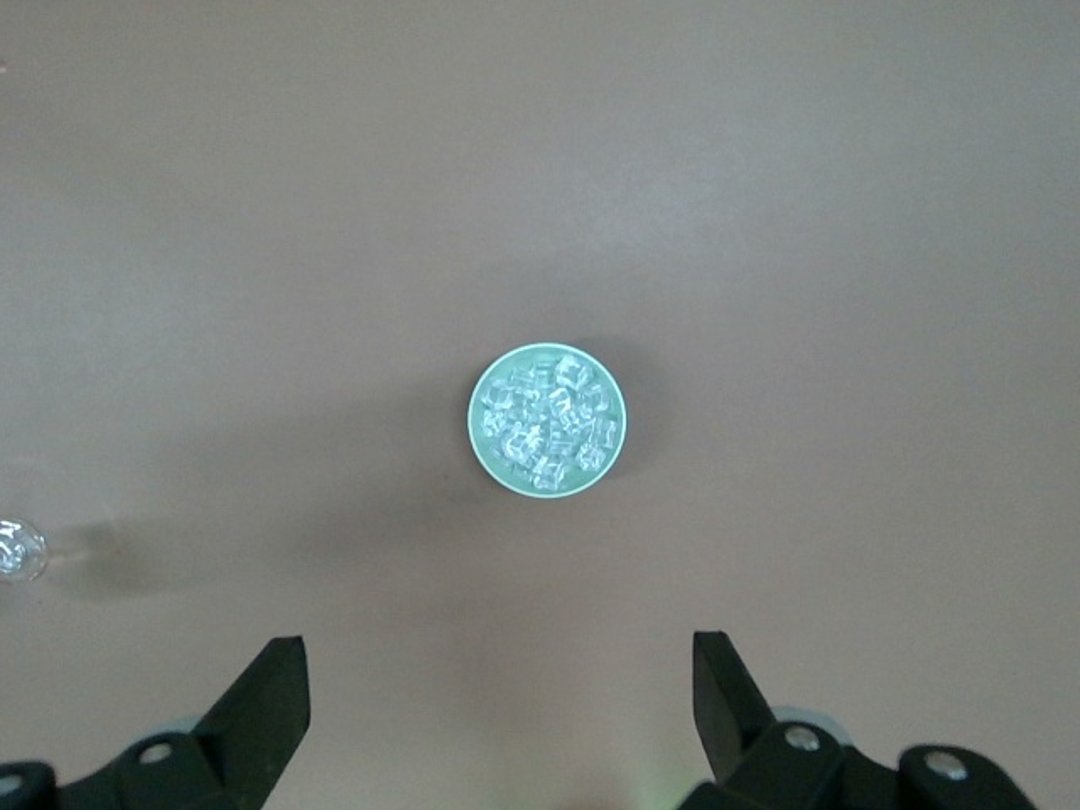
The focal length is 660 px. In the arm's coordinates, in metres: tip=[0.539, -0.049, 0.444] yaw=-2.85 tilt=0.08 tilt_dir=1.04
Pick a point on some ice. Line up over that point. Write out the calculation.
Ice: pixel (544, 421)
Going straight down, the gripper lands at: (553, 397)
Gap right in the image ≈ -0.009 m
Gap up in the image ≈ -0.021 m
Image right, in the arm's axes = (cos(yaw), sin(yaw)) = (cos(-2.85), sin(-2.85)) = (-0.958, -0.287)
Image up, in the arm's axes = (-sin(yaw), cos(yaw)) = (0.287, -0.958)
Move = gap right · image right + gap up · image up = -0.009 · (-0.958, -0.287) + (-0.021) · (0.287, -0.958) = (0.003, 0.023) m
New position = tip + move = (0.539, -0.049) + (0.003, 0.023) = (0.542, -0.026) m
Length of the move = √(0.003² + 0.023²) = 0.023 m
Already lined up (within 0.02 m)? 0.023 ≥ 0.02, so no
